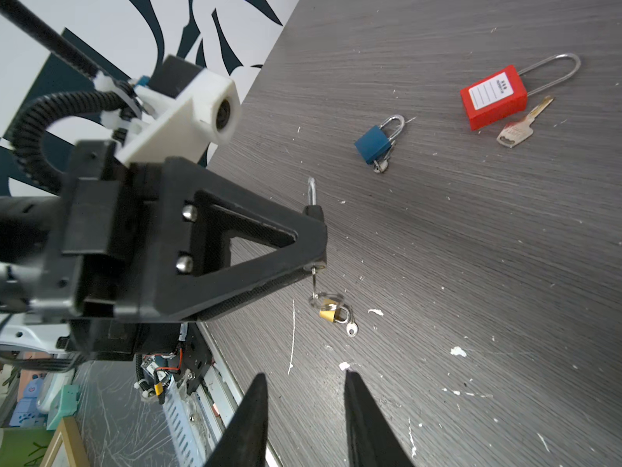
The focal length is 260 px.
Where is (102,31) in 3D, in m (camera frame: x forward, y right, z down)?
(0.476, -0.380, -0.346)

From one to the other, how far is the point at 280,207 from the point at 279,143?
0.369m

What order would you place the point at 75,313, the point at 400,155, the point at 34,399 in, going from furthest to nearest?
the point at 34,399 → the point at 400,155 → the point at 75,313

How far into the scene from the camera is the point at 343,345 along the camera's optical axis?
27.3 cm

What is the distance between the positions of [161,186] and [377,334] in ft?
0.734

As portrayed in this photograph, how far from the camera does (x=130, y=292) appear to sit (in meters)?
0.099

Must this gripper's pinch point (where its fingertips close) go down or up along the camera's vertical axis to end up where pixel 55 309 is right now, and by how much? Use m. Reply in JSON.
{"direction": "up", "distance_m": 0.028}

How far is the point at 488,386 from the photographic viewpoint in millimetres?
197

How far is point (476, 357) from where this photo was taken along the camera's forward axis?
0.676ft

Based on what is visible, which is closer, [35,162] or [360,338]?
[35,162]

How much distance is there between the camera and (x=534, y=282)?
20.2 centimetres

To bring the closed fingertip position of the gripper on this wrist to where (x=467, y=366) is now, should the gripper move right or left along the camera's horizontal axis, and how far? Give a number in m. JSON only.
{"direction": "right", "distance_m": 0.126}

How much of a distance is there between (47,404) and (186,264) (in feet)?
2.676

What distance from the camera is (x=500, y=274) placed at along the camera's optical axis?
216mm

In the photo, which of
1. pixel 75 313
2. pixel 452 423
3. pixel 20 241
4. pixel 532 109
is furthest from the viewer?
pixel 532 109

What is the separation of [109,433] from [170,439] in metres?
0.195

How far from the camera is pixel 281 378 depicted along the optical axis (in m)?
0.301

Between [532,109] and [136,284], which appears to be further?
[532,109]

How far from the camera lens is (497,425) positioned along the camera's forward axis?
186mm

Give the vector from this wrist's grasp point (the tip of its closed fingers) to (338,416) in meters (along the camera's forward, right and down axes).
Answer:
(0.157, 0.029, 0.114)

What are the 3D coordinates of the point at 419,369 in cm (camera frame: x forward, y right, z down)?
(22.6, 9.4, 11.0)

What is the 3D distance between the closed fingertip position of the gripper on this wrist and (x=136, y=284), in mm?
73

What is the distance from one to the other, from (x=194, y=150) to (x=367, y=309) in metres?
0.209

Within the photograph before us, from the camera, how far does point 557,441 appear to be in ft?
0.552

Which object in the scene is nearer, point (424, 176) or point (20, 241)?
point (20, 241)

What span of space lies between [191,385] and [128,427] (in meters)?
0.181

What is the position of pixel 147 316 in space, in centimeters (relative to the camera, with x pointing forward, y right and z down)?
(9.7, -6.1, 2.9)
